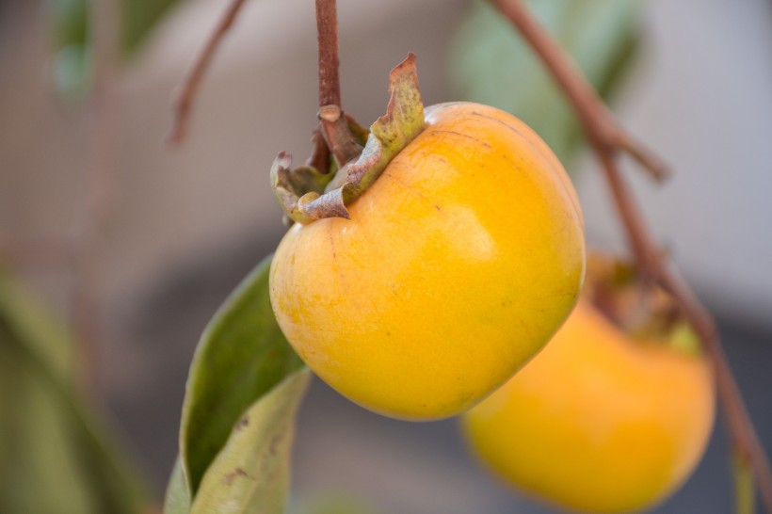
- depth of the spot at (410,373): 25.8cm
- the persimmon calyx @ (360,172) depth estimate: 25.9cm
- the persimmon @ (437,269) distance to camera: 25.2cm
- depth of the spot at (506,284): 25.6cm
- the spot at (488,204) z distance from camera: 25.6cm
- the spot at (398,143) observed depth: 26.9cm
